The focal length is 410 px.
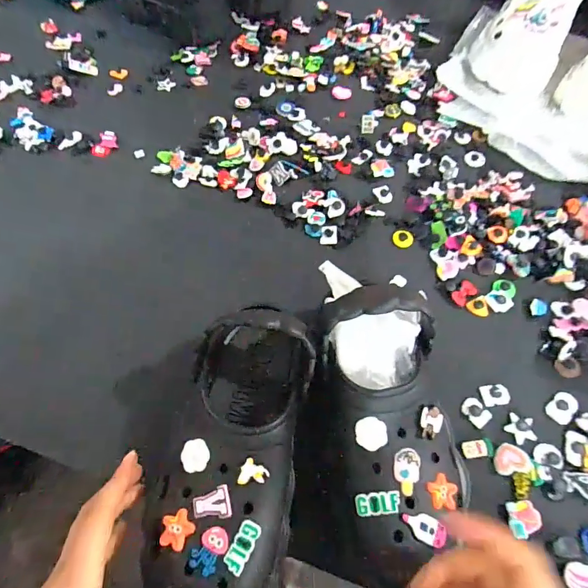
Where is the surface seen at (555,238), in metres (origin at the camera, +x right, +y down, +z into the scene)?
(0.316, -0.068, 0.496)

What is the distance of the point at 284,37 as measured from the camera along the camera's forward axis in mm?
703

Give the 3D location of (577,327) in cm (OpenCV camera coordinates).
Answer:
(30.2, 3.6, 43.8)

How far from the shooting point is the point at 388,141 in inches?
23.02

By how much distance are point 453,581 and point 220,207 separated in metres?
0.44

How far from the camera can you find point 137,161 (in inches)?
22.15

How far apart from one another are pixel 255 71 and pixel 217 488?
619 millimetres

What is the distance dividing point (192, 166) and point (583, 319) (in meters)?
0.50

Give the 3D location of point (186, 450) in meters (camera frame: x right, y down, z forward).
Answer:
(-0.080, 0.116, 0.305)

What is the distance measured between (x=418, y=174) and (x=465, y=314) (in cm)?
21.3

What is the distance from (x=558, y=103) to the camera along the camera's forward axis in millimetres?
612

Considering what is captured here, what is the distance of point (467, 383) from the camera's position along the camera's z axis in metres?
0.42

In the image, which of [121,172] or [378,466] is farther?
[121,172]

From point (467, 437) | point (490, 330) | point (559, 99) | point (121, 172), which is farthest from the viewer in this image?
point (559, 99)

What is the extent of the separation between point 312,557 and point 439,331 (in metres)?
0.25

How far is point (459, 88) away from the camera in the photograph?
633mm

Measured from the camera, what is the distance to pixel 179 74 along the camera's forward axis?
658 mm

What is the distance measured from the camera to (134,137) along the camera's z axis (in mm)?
580

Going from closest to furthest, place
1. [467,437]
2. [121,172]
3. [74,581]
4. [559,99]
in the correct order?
1. [74,581]
2. [467,437]
3. [121,172]
4. [559,99]

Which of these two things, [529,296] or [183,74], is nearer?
[529,296]

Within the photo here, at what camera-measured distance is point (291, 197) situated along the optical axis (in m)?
0.53

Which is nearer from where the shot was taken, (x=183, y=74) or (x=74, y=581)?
(x=74, y=581)

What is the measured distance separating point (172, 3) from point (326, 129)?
323 mm
